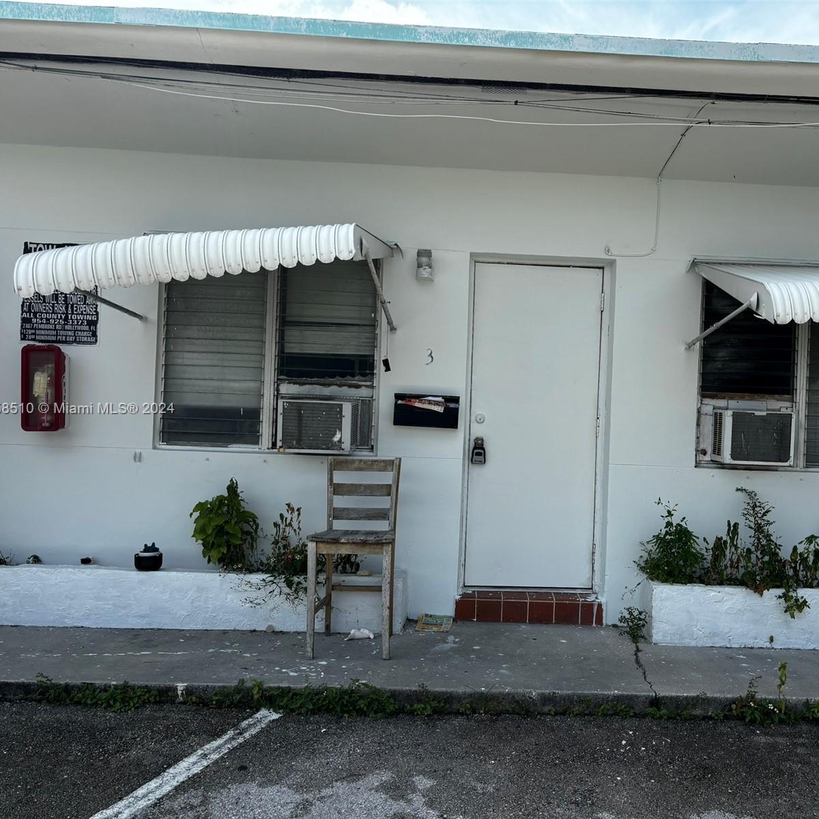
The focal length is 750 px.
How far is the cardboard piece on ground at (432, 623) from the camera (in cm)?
519.5
